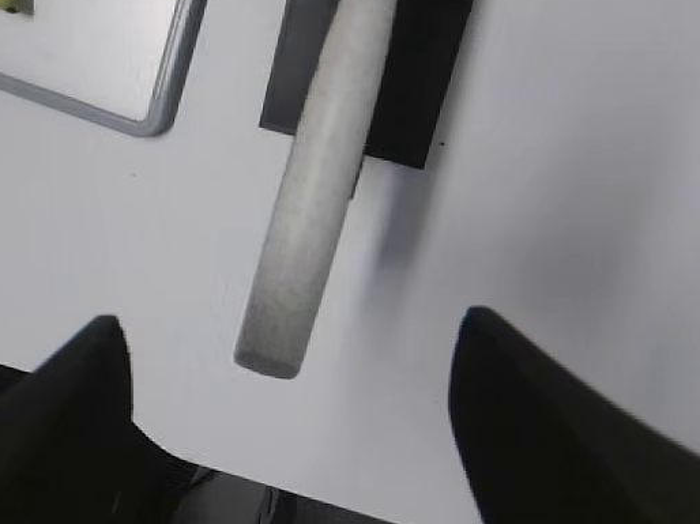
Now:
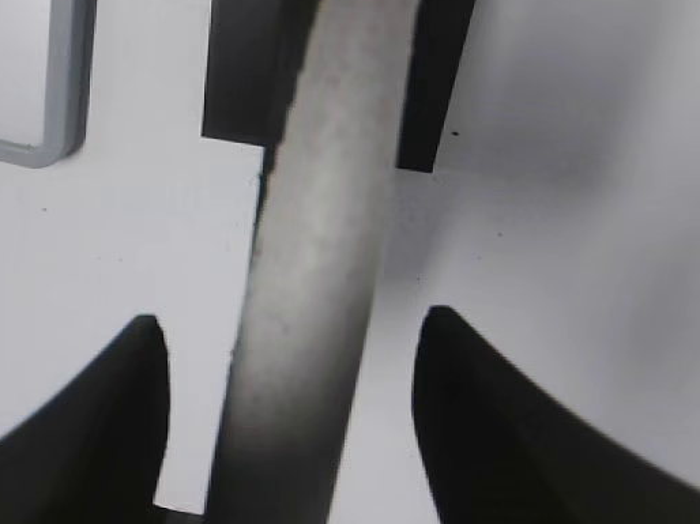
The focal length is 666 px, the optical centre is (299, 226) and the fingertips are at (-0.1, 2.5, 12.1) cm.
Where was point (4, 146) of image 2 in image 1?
[117, 118]
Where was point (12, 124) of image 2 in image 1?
[127, 103]
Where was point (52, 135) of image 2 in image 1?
[153, 114]
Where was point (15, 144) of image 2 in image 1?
[126, 118]
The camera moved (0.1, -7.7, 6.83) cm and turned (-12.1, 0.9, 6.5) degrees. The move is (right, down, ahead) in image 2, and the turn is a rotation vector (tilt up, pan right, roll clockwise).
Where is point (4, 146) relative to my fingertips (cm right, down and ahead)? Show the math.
In image 1: (117, 118)
Lens distortion: small
With the camera's turn undone = (117, 118) rotated by (12.1, -0.9, -6.5) degrees = (75, -10)
Disparity in y = -10 - 146 = -156 px
Pixels from centre = -10 - 226 = -236 px
Depth = (focal length * move down - pixels from centre * move ahead) / disparity = (666 * (-7.7) - (-236) * 6.83) / (-156) = (-5128.2 - (-1611.88)) / (-156) = -3516.32 / (-156) = 22.5 cm
Right of the camera = (x - centre x) * depth / focal length = (4 - 299) * 22.5 / 666 = -10.0 cm
Down from the camera = (y - centre y) * depth / focal length = (146 - 226) * 22.5 / 666 = -2.7 cm
From the fingertips = (right, down, depth) - fingertips = (-10.0, -2.7, 22.5) - (-0.1, 2.5, 12.1) = (-9.9, -5.2, 10.4) cm
Would the fingertips close on that exact spot? no
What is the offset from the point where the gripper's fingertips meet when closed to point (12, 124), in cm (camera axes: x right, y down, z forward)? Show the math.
In image 1: (127, 103)
Lens distortion: small
With the camera's turn undone = (127, 103) rotated by (12.1, -0.9, -6.5) degrees = (83, -28)
Disparity in y = -28 - 124 = -152 px
Pixels from centre = -28 - 226 = -254 px
Depth = (focal length * move down - pixels from centre * move ahead) / disparity = (666 * (-7.7) - (-254) * 6.83) / (-152) = (-5128.2 - (-1734.82)) / (-152) = -3393.38 / (-152) = 22.3 cm
Right of the camera ~ -9.5 cm
Down from the camera ~ -3.4 cm
From the fingertips = (right, down, depth) - fingertips = (-9.5, -3.4, 22.3) - (-0.1, 2.5, 12.1) = (-9.4, -5.9, 10.2) cm
Would the fingertips close on that exact spot? no
